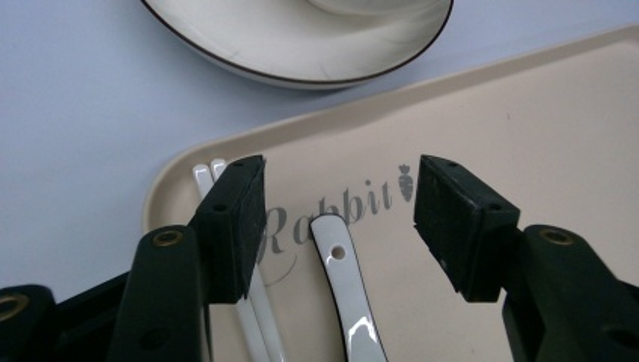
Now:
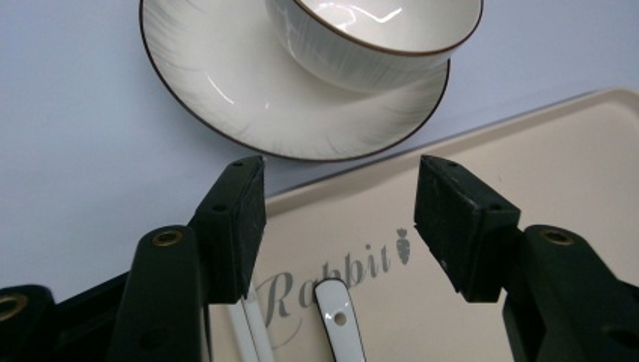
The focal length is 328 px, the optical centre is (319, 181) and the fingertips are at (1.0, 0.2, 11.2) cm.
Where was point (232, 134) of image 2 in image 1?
[222, 57]
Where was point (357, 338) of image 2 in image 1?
[358, 275]
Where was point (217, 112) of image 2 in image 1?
[204, 36]
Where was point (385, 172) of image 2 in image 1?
[383, 107]
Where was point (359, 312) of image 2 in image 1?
[359, 249]
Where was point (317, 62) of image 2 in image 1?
out of view
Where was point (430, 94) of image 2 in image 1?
[433, 20]
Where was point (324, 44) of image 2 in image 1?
out of view
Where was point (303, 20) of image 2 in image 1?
out of view
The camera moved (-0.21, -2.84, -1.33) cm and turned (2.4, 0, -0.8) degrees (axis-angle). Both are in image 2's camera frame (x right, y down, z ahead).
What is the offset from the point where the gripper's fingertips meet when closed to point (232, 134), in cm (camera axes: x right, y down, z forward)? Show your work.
In image 1: (222, 57)
Lens distortion: small
Corrected for the turn = (222, 57) rotated by (-2.4, 0, 0.8) degrees = (225, 71)
Shift in y = 71 - 134 = -63 px
Pixels from centre = 71 - 181 = -110 px
Depth = (focal length · move down - pixels from centre · move ahead) / shift = (328 · (-2.84) - (-110) · (-1.33)) / (-63) = (-931.52 - 146.3) / (-63) = -1077.82 / (-63) = 17.1 cm
Right of the camera = (x - centre x) · depth / focal length = (232 - 319) · 17.1 / 328 = -4.5 cm
Down from the camera = (y - centre y) · depth / focal length = (134 - 181) · 17.1 / 328 = -2.5 cm
Offset = (right, down, depth) - fingertips = (-4.5, -2.5, 17.1) - (1.0, 0.2, 11.2) = (-5.5, -2.7, 5.9) cm
Between the fingers? no
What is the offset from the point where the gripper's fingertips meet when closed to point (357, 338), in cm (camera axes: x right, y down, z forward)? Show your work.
In image 1: (358, 275)
Lens distortion: small
Corrected for the turn = (358, 275) rotated by (-2.4, 0, 0.8) degrees = (357, 291)
Shift in y = 291 - 338 = -47 px
Pixels from centre = 291 - 181 = 110 px
Depth = (focal length · move down - pixels from centre · move ahead) / shift = (328 · (-2.84) - 110 · (-1.33)) / (-47) = (-931.52 - (-146.3)) / (-47) = -785.22 / (-47) = 16.7 cm
Right of the camera = (x - centre x) · depth / focal length = (357 - 319) · 16.7 / 328 = 1.9 cm
Down from the camera = (y - centre y) · depth / focal length = (338 - 181) · 16.7 / 328 = 8.0 cm
Offset = (right, down, depth) - fingertips = (1.9, 8.0, 16.7) - (1.0, 0.2, 11.2) = (0.9, 7.8, 5.5) cm
Between the fingers? no
